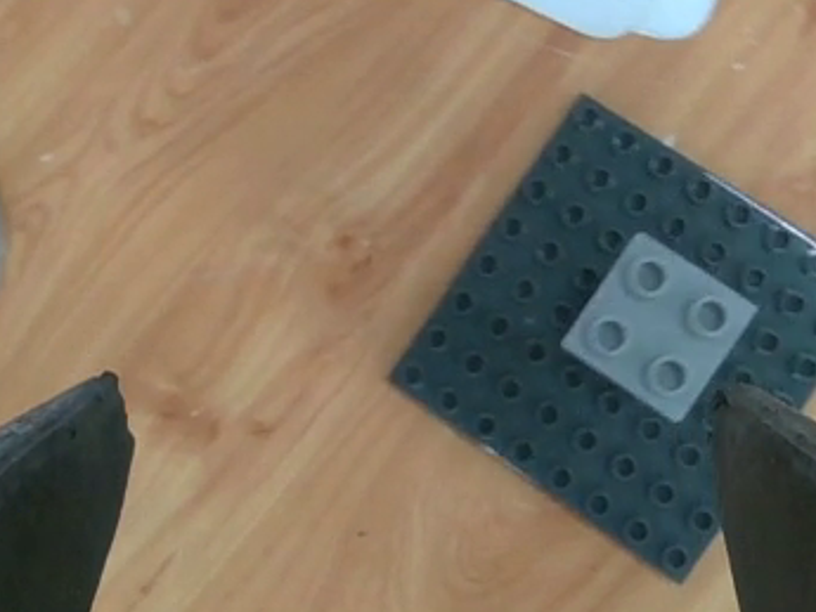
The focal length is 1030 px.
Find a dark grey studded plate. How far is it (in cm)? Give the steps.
Pixel: (488, 372)
Opposite edges: (533, 481), (734, 189)
Span in pixels = √((734 − 533)² + (481 − 189)²) = 354 px
True span ≈ 12.7 cm
Depth = focal length × true span ÷ span in pixels = 1030 × 12.7 ÷ 354 = 37.0 cm
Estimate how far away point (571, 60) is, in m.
0.38
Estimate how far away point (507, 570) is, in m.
0.37
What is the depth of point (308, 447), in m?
0.39
